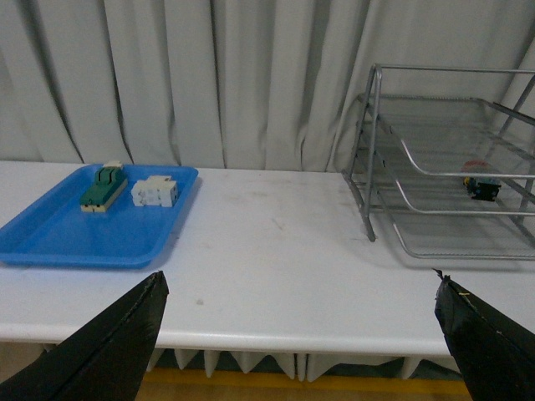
is the white component thinner than 6 inches across
Return a boolean. Answer: True
At what distance from the camera does the green switch block appear (inches)? Round it. Answer: 25 inches.
depth from camera for the blue tray
I need it in inches. Round it. Answer: 23 inches.
Between the green switch block at (103, 186) and the blue tray at (93, 220), what's the distance (inches)? Round it. Answer: 3 inches.
